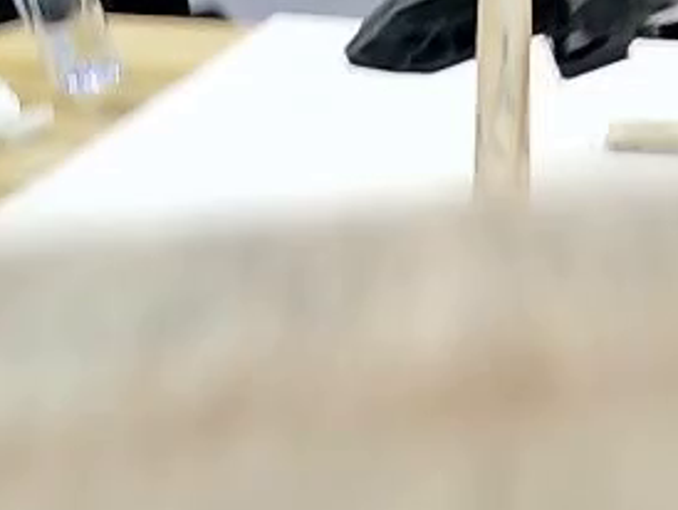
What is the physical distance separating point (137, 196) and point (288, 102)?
0.131 m

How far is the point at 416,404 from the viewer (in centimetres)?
8.9

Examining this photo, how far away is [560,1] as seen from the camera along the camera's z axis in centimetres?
26.1

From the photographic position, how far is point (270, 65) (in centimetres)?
60.0

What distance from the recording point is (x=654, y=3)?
261 mm

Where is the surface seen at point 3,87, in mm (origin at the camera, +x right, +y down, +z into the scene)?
(-257, -127, 667)

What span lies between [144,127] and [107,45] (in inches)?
5.93

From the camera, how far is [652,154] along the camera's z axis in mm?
433

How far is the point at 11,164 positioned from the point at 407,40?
1.239 ft

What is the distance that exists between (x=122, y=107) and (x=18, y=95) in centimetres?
9.5

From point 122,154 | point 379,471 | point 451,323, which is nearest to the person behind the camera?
point 379,471

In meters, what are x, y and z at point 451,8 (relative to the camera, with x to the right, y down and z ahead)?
(0.042, -0.088, 0.280)

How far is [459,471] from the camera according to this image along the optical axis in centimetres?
7.5

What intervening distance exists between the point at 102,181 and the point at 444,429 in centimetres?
44.3

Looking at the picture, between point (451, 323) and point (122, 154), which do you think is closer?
point (451, 323)

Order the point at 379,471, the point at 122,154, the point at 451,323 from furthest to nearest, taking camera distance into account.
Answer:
the point at 122,154, the point at 451,323, the point at 379,471

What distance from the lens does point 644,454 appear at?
7.2 cm

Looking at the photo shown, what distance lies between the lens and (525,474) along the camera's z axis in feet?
0.239

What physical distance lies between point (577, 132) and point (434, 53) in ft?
0.694

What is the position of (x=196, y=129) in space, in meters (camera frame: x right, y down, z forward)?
(-0.090, -0.080, 0.531)

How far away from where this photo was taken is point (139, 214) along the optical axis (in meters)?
0.460
